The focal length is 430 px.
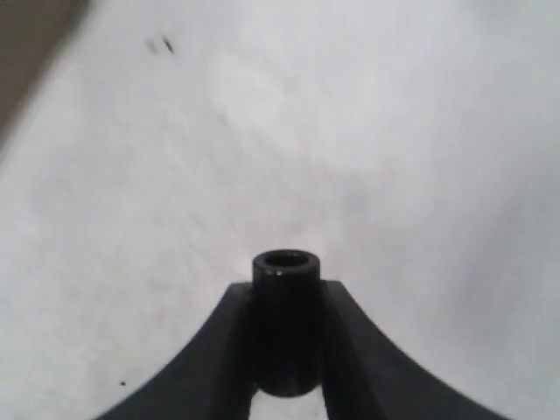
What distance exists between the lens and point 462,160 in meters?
0.35

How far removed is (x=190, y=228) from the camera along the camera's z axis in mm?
314

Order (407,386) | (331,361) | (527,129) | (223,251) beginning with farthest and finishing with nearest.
(527,129)
(223,251)
(331,361)
(407,386)

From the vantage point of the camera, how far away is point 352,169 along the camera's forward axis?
0.34 m

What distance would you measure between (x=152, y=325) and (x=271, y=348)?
8.14 inches

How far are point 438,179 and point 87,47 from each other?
0.994 feet

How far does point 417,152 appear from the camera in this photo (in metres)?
0.35

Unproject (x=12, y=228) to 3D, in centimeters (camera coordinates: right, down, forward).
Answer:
(-18.5, 2.6, 30.2)

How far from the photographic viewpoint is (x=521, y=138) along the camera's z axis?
1.193ft

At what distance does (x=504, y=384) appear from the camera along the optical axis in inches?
11.73

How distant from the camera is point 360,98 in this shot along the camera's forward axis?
36.3cm

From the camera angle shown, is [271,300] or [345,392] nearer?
[345,392]

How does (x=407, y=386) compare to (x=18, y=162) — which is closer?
(x=407, y=386)

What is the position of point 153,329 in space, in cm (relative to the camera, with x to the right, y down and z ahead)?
(-8.4, 9.1, 28.8)

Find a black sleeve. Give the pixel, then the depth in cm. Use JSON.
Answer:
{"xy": [286, 341], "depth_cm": 10.5}

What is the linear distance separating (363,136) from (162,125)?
161mm

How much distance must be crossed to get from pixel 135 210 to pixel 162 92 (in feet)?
0.33

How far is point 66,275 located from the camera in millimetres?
295
